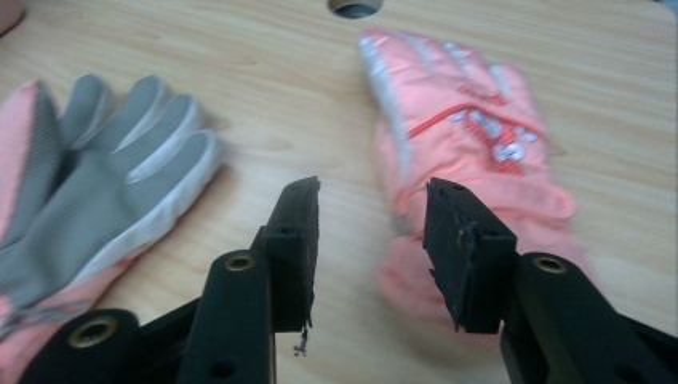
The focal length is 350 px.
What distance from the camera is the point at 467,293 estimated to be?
0.250 ft

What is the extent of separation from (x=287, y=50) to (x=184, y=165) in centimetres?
13.9

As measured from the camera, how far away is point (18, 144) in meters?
0.169

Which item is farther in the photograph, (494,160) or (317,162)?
(317,162)

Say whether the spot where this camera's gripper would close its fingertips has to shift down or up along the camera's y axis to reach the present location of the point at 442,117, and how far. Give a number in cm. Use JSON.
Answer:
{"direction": "up", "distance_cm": 4.4}

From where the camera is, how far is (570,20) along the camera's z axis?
0.927ft

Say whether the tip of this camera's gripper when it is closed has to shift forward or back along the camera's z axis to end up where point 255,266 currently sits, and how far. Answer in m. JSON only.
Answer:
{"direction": "back", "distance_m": 0.042}

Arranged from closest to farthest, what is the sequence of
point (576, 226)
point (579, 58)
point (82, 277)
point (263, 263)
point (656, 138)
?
1. point (263, 263)
2. point (82, 277)
3. point (576, 226)
4. point (656, 138)
5. point (579, 58)

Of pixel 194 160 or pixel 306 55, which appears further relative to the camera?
pixel 306 55

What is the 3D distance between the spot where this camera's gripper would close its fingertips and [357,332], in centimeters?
8.6

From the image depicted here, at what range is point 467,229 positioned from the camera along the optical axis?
7.5 cm

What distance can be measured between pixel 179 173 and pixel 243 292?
0.152 m

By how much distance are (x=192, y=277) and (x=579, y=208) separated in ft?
0.728

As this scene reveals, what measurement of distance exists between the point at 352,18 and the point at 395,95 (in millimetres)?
155

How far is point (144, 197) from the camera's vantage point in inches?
7.36

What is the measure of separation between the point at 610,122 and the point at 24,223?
0.342 m

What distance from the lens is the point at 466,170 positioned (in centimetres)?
16.5

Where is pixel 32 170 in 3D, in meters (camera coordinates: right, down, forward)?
(-0.152, -0.011, 0.172)

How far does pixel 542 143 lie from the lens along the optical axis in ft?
0.621

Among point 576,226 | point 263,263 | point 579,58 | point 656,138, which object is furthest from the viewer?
point 579,58

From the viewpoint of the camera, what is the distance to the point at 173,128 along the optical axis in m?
0.212

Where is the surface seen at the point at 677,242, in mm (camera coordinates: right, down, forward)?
(182, 27, 186)

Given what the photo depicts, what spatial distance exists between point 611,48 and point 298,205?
30.2cm

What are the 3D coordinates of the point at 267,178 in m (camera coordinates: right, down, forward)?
(-0.044, -0.008, 0.220)

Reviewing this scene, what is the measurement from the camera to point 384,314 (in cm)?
17.5

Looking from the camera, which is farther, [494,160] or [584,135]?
[584,135]

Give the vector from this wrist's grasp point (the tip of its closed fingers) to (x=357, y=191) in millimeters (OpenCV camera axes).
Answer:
(3, -7, 99)
